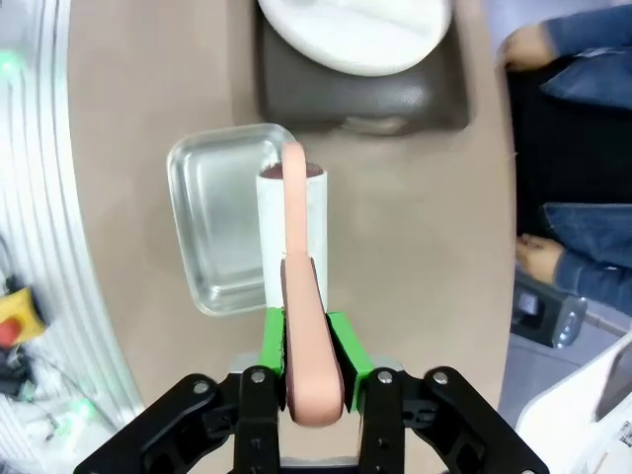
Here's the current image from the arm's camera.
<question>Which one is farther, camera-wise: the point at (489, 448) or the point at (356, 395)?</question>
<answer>The point at (356, 395).</answer>
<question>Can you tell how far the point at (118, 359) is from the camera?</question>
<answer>Approx. 531 mm.</answer>
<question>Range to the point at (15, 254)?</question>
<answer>Approx. 445 mm.</answer>
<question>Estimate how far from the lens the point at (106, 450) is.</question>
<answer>Approx. 68 mm.</answer>
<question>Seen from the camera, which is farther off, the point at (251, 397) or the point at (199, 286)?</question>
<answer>The point at (199, 286).</answer>
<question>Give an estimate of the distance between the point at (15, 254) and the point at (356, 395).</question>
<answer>Approx. 616 mm.</answer>
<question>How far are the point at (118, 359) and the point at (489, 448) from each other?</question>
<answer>Approx. 617 mm.</answer>
